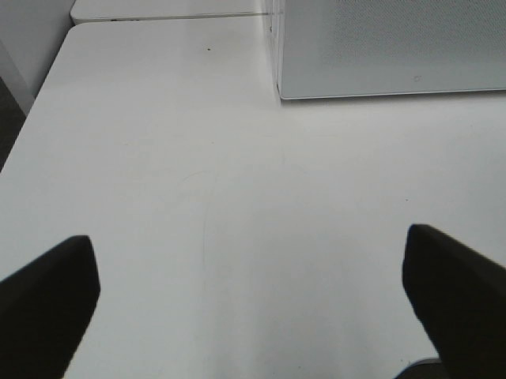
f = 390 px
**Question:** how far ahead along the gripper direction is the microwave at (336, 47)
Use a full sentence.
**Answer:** Looking down the gripper's axis, the fingertips are behind the microwave by 38.8 cm.

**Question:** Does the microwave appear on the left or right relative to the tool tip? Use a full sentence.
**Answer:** With the gripper as reference, the microwave sits to the right.

